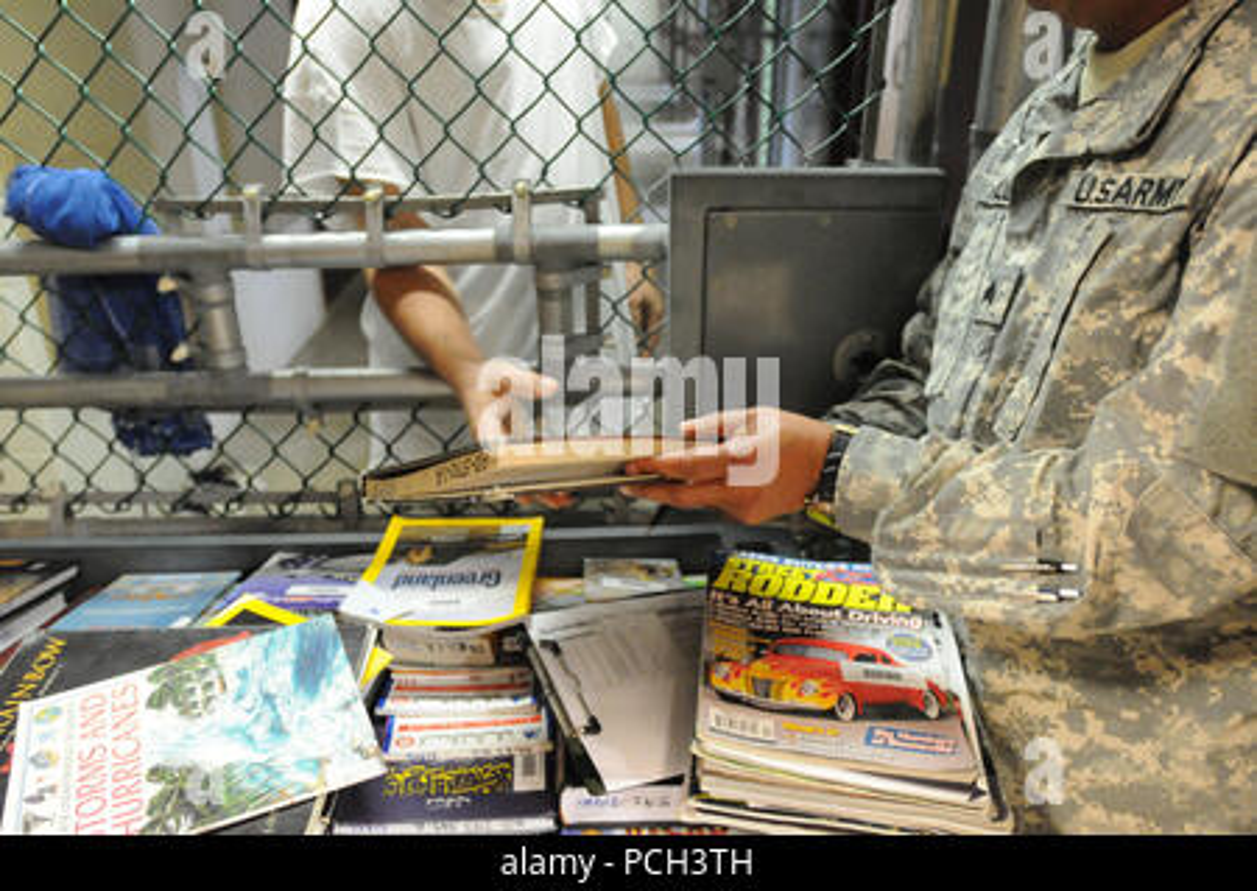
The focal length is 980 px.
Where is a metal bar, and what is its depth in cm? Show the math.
Pixel: (358, 202)
Endpoints: (157, 208), (599, 191)
Size in the image = √((599 - 157)² + (208 - 191)²) = 442 px
True size ≈ 53.0 cm
Depth = focal length · true size / size in the image = 980 · 53.0 / 442 = 117.5 cm
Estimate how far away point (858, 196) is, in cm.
110.5
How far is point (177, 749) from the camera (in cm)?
93.0
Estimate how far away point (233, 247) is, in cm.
114.9
